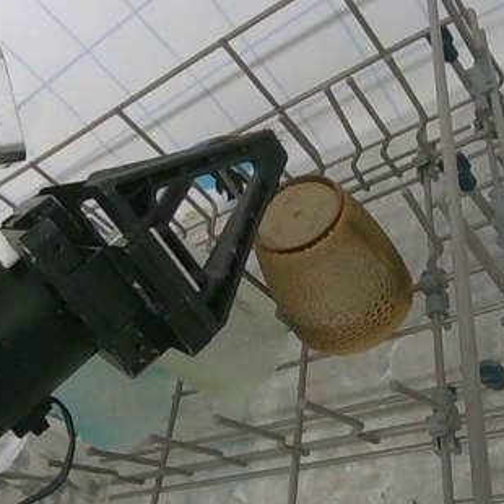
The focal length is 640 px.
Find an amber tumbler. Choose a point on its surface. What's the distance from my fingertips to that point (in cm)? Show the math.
Where the fingertips would meet: at (268, 480), depth ≈ 9.5 cm
Amber tumbler: at (334, 269), depth ≈ 30.7 cm
Forward = object depth − fingertip depth = 30.7 − 9.5 = 21.2 cm
Right of the fingertips ≈ 3.6 cm
Down from the fingertips ≈ -2.5 cm
Distance = √(forward² + right² + down²) = √(21.2² + 3.6² + (-2.5)²) = 21.6 cm
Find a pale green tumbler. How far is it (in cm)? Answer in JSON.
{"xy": [225, 363], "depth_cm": 38.1}
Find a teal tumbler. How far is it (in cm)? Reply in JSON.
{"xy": [104, 412], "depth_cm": 41.3}
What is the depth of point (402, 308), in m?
0.338
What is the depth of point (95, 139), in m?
0.640
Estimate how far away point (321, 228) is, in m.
0.299
